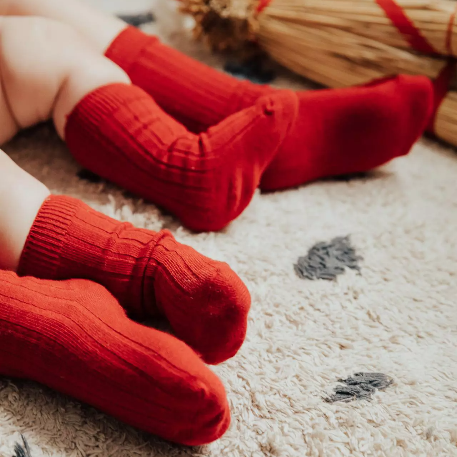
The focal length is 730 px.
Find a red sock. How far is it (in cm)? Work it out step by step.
Position in the image: (319, 116)
Opposite edges: (106, 55), (412, 141)
Apparent size = √((412 − 106)² + (141 − 55)²) = 318 px
Actual size ≈ 25.0 cm
Distance = focal length × actual size / apparent size = 730 × 25.0 / 318 = 57.4 cm
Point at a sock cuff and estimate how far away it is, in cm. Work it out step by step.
Position in the image: (101, 107)
Opposite edges: (65, 129), (137, 86)
Apparent size = √((137 − 65)² + (129 − 86)²) = 84 px
Actual size ≈ 5.7 cm
Distance = focal length × actual size / apparent size = 730 × 5.7 / 84 = 49.5 cm
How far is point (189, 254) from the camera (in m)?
0.431
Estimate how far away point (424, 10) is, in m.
0.618
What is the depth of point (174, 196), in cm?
49.9
